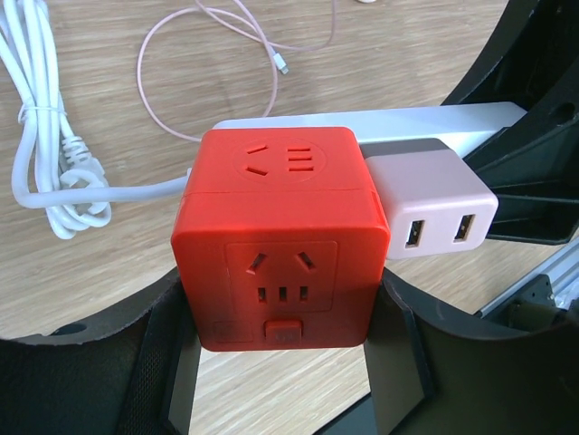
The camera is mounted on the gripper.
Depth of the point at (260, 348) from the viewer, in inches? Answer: 4.8 in
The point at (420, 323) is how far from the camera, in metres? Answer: 0.079 m
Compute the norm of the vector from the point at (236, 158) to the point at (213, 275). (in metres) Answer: 0.037 m
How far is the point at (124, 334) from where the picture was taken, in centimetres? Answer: 7.1 cm
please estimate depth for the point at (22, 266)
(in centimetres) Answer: 26.0 cm
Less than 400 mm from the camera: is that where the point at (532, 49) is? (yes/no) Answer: yes
